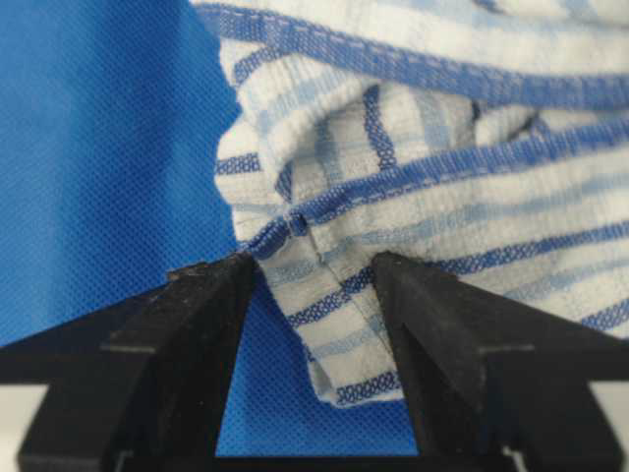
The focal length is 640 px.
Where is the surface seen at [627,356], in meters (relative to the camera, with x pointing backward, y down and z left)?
(-0.086, 0.015, -0.043)

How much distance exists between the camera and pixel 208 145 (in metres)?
0.169

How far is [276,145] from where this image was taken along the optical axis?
0.449ft

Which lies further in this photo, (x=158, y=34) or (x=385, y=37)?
(x=158, y=34)

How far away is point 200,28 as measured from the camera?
0.565 feet

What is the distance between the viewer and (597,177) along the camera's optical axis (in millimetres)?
138

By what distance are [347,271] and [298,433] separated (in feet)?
0.151

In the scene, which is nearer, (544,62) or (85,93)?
(544,62)

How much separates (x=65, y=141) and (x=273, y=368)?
0.081 meters

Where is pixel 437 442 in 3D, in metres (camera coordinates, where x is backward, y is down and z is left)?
(-0.117, 0.036, -0.023)

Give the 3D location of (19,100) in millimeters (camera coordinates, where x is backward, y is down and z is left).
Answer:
(-170, -39, 78)

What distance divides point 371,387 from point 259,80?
75 millimetres

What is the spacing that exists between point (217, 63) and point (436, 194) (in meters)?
0.073

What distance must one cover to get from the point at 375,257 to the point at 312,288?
17mm

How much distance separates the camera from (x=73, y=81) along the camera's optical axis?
0.170m

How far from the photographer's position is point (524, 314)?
0.343 feet

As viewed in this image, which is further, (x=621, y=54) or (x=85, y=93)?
(x=85, y=93)

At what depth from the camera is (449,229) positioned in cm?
14.1

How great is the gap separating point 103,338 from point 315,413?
84mm

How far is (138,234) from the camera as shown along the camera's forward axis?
0.548ft

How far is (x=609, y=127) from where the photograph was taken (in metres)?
0.134
